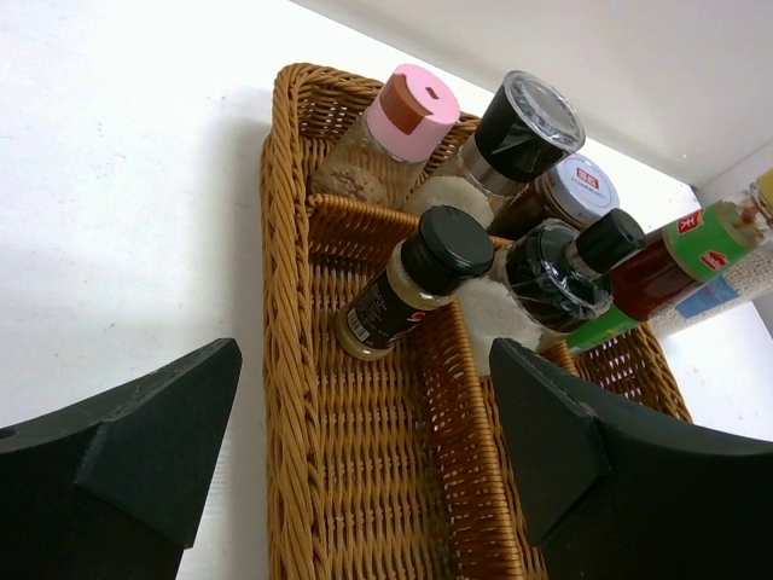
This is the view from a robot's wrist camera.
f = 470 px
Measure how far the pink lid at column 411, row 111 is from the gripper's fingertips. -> 6.4 in
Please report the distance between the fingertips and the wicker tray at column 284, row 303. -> 3.3 in
